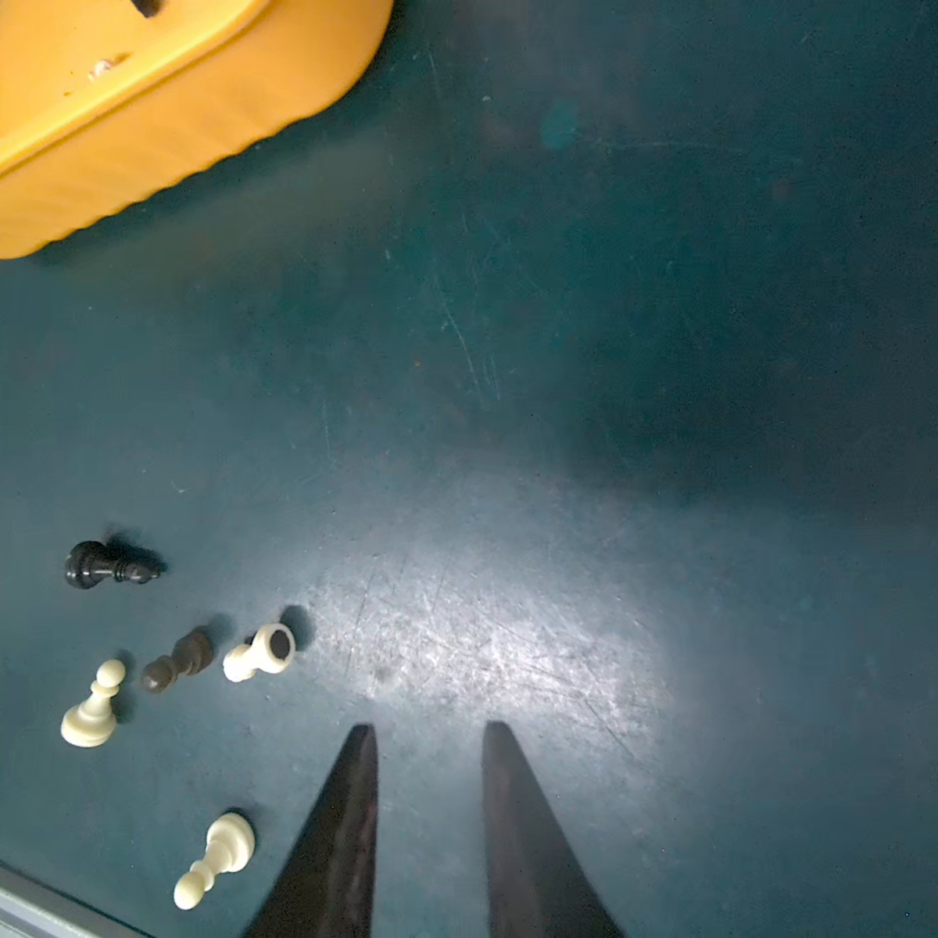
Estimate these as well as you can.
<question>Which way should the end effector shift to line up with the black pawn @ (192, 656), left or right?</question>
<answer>Left, no doubt.</answer>
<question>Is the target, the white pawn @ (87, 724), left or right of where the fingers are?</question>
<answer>My answer: left.</answer>
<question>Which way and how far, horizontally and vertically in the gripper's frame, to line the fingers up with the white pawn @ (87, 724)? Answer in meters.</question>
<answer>The gripper should go 0.148 meters left and 0.118 meters down.</answer>
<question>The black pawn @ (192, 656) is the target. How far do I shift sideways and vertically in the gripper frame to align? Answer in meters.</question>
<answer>In gripper coordinates, pointing the fingers straight at the black pawn @ (192, 656) calls for a shift of 0.095 meters left and 0.081 meters down.</answer>
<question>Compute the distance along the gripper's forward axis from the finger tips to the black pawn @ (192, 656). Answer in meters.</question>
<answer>Approx. 0.101 meters.</answer>
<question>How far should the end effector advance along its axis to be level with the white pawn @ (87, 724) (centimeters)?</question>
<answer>9.9 centimeters forward.</answer>
